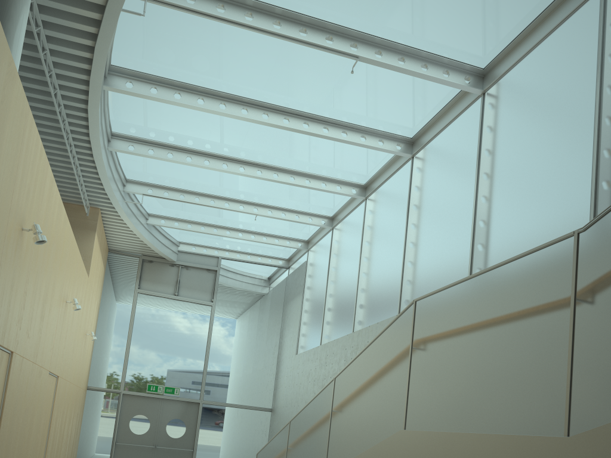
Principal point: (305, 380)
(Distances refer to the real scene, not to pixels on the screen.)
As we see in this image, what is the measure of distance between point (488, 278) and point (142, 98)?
18.8 ft

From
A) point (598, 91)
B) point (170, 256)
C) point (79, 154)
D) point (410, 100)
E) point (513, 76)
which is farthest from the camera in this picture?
point (170, 256)

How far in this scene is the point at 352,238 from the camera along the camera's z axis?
32.3 ft

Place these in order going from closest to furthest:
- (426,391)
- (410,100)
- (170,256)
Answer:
(426,391) < (410,100) < (170,256)

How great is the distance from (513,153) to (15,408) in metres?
6.06

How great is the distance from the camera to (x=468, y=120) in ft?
21.3

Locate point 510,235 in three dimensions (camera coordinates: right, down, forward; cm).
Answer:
(218, -155, 539)

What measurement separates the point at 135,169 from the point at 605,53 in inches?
297

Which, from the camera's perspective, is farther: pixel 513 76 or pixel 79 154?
pixel 79 154

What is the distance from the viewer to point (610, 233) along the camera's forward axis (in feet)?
7.51

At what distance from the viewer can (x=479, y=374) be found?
3.04 m

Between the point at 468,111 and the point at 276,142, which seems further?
the point at 276,142

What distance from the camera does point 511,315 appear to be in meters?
2.84

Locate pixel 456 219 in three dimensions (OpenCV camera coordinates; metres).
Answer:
(1.92, -2.05, 6.43)

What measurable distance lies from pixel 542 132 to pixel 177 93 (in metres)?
4.62

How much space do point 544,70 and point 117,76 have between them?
5106mm

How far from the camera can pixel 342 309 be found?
32.4 ft

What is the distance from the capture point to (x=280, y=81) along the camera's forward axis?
6549 millimetres

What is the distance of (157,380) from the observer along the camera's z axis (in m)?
13.0

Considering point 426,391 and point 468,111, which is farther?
point 468,111

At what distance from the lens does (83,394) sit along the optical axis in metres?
11.9

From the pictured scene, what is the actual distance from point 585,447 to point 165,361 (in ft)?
39.0

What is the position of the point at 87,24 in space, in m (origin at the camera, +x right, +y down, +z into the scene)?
(-2.18, -3.56, 5.07)
